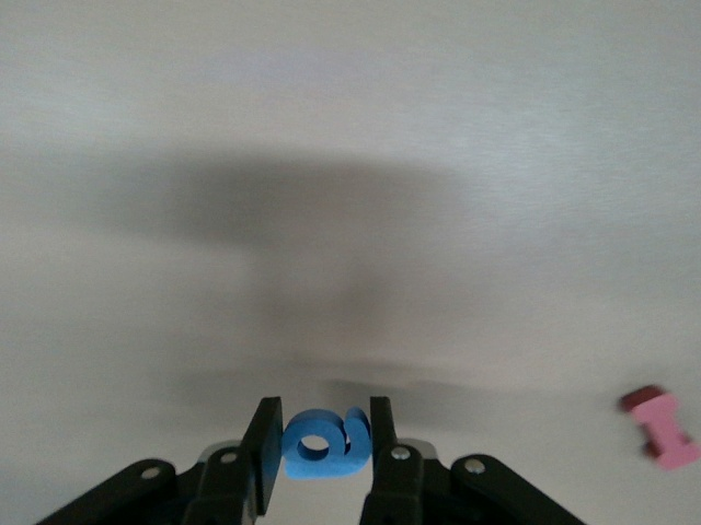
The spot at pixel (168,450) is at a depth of 19 centimetres.
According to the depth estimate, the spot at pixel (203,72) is 15 centimetres from the camera.
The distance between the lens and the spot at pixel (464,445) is 18 centimetres.
